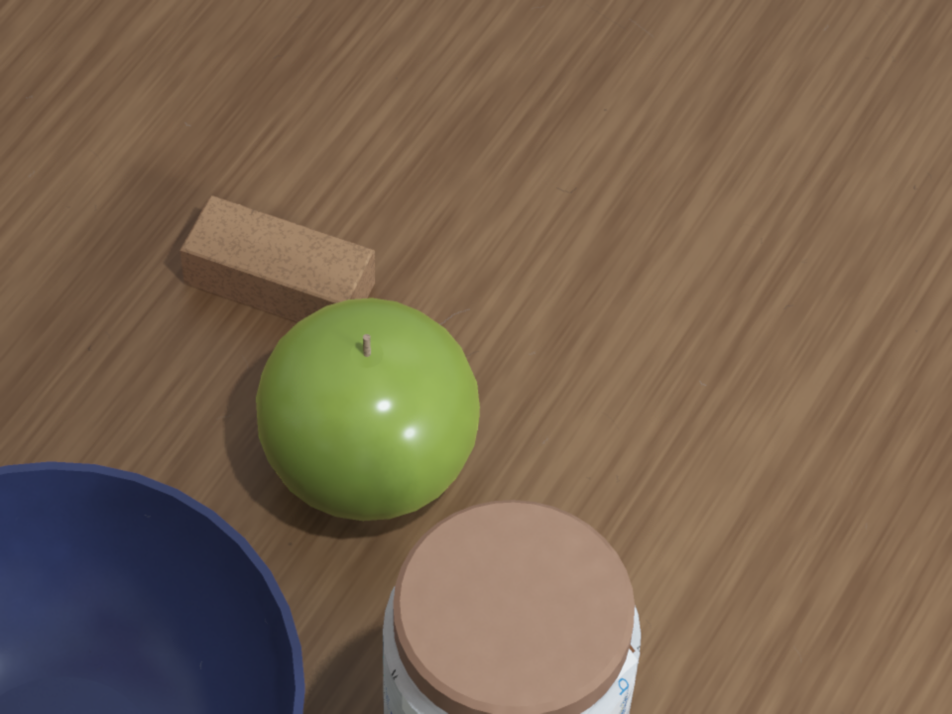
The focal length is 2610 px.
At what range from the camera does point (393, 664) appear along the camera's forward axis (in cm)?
77.6

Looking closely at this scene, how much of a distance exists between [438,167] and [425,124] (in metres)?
0.021

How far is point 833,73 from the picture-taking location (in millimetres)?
1034

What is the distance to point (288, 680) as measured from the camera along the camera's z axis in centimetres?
82.6

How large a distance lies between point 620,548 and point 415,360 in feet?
0.347

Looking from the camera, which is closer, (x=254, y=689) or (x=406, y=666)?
(x=406, y=666)

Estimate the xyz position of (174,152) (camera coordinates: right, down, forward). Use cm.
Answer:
(-11.6, -7.9, 100.4)

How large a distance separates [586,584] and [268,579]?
0.387ft

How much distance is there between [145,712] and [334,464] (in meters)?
0.105

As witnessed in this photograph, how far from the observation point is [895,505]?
3.043 feet

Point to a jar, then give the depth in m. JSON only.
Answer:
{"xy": [511, 618], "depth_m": 0.765}

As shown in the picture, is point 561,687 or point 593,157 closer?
point 561,687

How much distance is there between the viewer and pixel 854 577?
0.911 meters

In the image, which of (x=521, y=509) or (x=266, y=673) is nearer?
(x=521, y=509)

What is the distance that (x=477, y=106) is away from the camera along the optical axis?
1.020m

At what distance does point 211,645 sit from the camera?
2.840 feet

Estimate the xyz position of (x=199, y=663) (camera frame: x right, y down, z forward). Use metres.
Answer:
(-0.092, 0.102, 0.869)

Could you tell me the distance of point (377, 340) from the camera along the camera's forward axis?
87.5 centimetres
